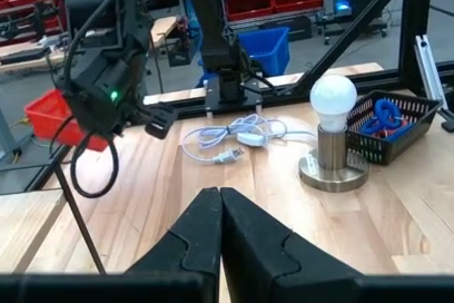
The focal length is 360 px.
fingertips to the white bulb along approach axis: 37 centimetres.
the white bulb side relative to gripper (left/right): Right.
